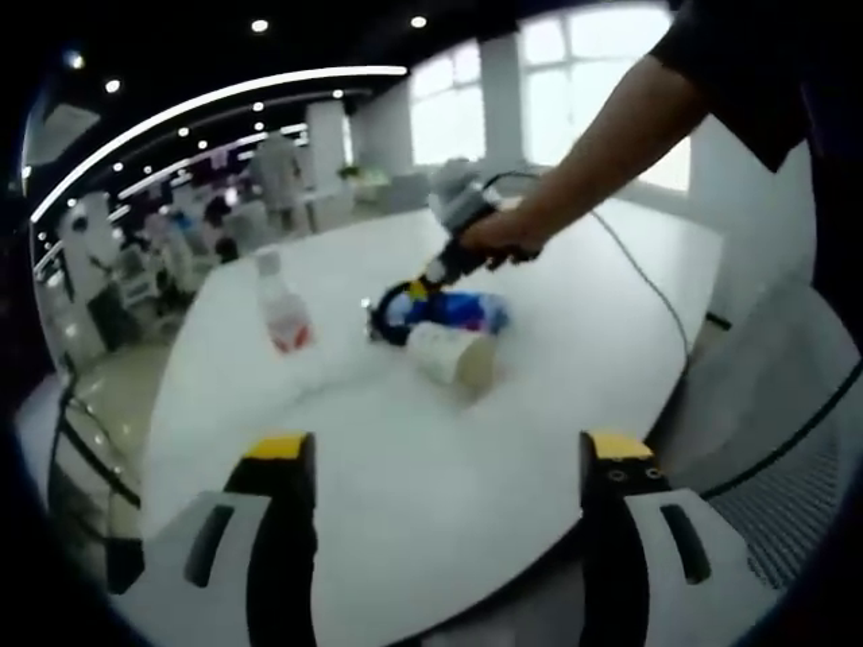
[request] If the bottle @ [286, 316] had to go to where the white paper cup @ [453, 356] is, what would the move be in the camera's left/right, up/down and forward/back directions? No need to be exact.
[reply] 176 mm to the right; 40 mm down; 12 mm forward
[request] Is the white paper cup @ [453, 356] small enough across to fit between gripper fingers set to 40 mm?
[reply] no
